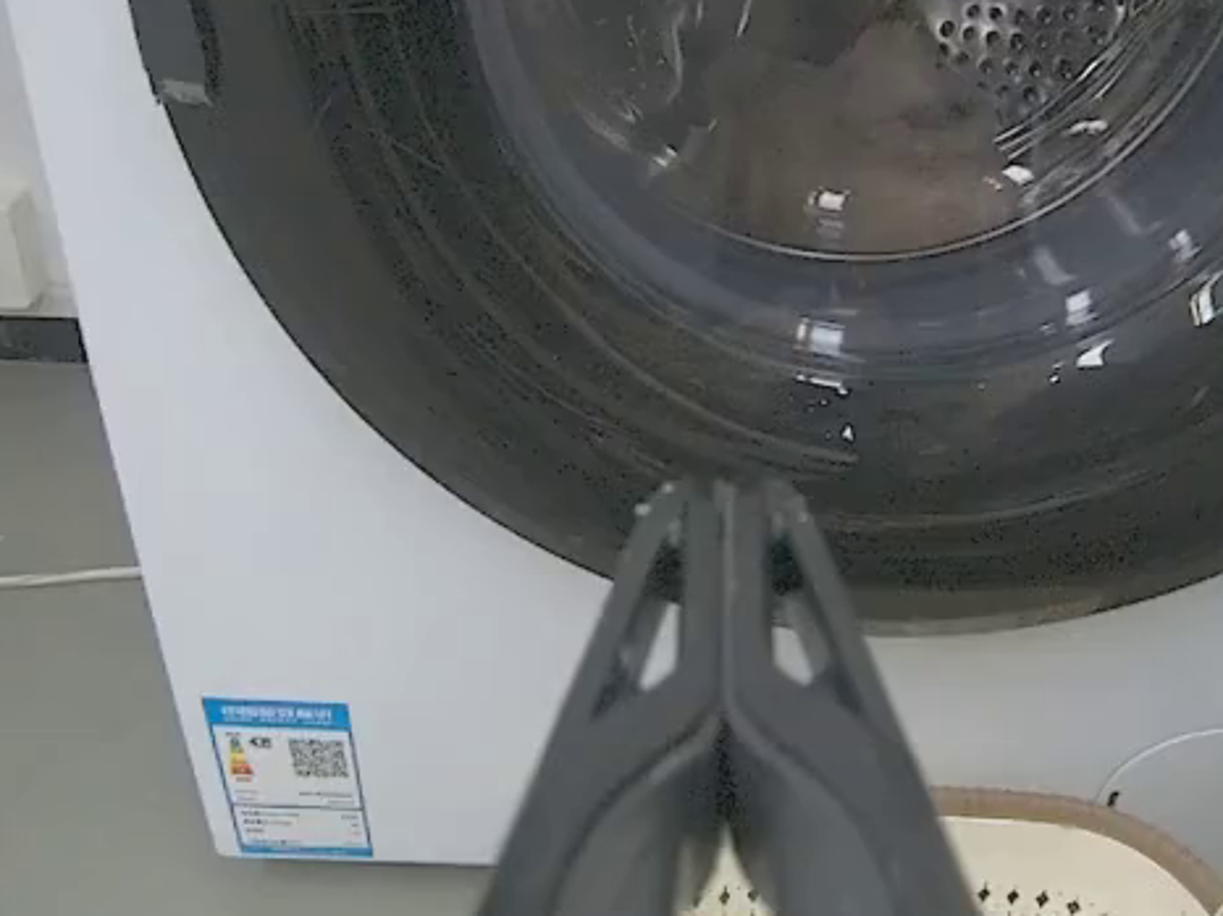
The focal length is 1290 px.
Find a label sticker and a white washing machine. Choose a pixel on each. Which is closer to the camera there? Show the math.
Label sticker: at (290, 775), depth ≈ 62.2 cm
White washing machine: at (909, 14), depth ≈ 46.8 cm
Comparison: 46.8 < 62.2
Closer to the camera: white washing machine
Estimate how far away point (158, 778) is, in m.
0.74
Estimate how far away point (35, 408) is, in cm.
106.7
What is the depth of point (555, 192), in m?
0.47
